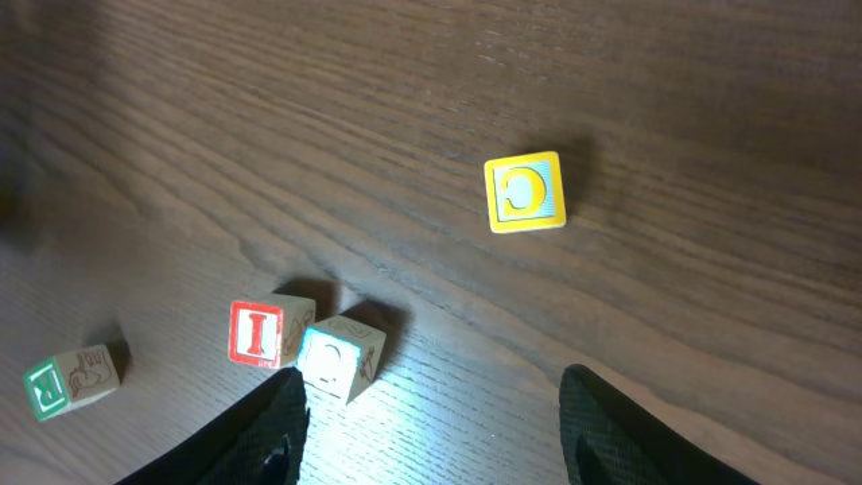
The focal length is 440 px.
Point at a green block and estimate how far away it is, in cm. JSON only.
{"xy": [43, 379], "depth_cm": 24.9}
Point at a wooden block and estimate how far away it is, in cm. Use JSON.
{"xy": [271, 321], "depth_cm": 20.6}
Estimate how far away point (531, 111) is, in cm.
20.3
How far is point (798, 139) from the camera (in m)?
0.173
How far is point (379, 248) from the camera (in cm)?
22.4
